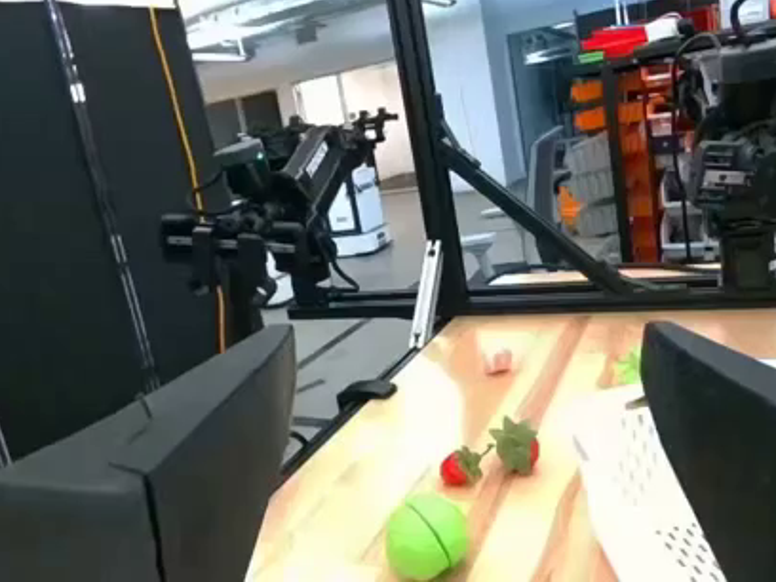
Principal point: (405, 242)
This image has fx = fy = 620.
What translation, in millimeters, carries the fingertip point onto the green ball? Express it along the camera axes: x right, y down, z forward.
(2, 147, 250)
